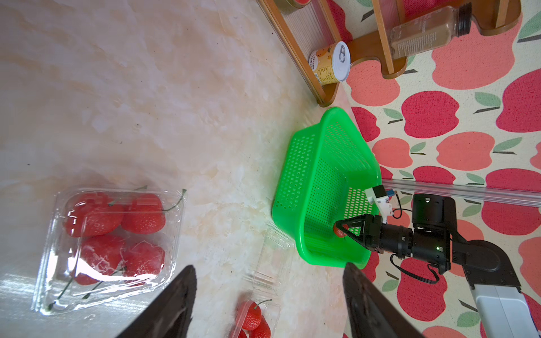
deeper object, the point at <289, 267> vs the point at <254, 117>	the point at <289, 267>
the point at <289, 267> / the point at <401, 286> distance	21.8 in
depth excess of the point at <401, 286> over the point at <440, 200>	13.7 in
